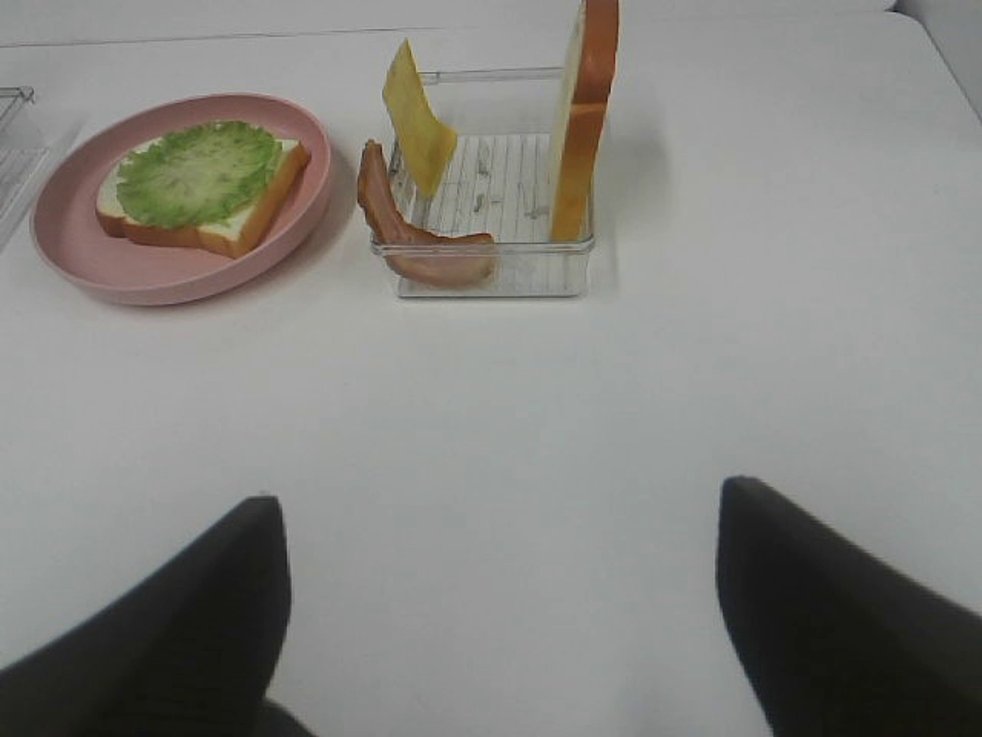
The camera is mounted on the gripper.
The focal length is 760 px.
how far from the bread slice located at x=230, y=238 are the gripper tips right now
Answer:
~417 mm
